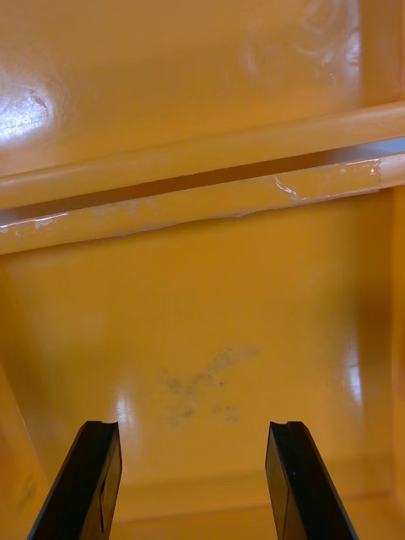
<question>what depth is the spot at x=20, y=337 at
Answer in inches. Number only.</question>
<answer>9.9</answer>
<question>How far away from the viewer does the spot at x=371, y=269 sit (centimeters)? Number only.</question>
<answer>23.1</answer>
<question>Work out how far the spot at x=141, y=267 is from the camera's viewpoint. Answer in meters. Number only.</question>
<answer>0.234</answer>
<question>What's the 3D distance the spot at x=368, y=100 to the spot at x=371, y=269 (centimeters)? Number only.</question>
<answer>10.9</answer>
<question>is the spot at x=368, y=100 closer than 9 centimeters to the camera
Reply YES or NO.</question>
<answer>NO.</answer>
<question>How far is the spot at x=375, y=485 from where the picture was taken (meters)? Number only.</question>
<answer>0.283</answer>
